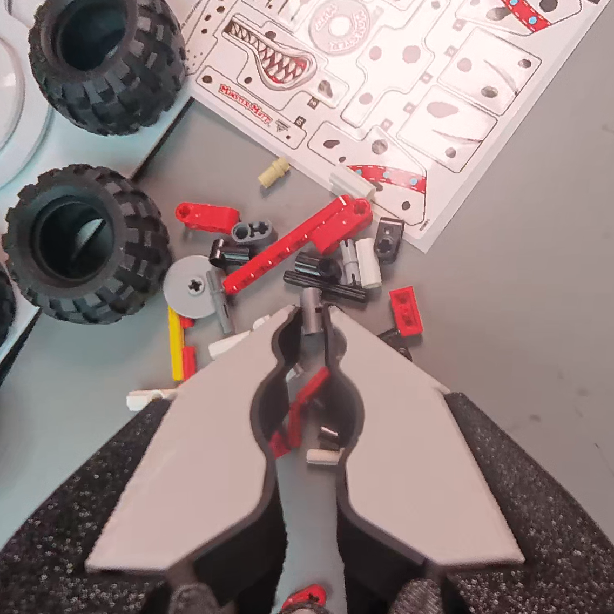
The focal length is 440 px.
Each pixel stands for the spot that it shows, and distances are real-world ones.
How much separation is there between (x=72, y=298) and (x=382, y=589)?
0.133 meters

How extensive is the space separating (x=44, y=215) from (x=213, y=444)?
12.2cm

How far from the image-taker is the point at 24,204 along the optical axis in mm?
157

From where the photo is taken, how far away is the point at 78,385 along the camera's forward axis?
174mm

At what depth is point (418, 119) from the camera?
0.164 meters

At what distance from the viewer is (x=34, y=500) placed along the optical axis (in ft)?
0.552

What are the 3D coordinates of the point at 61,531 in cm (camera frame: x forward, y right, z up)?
(6.5, -3.8, -3.5)

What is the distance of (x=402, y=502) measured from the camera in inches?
2.70

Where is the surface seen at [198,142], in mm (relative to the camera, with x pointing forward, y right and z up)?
(184, -42, 63)

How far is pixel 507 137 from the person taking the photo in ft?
0.510

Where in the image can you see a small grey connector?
(310, 308)

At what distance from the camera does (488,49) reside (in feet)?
0.536

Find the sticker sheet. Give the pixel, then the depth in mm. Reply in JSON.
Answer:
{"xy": [394, 36], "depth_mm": 173}

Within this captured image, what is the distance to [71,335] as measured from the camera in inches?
7.07
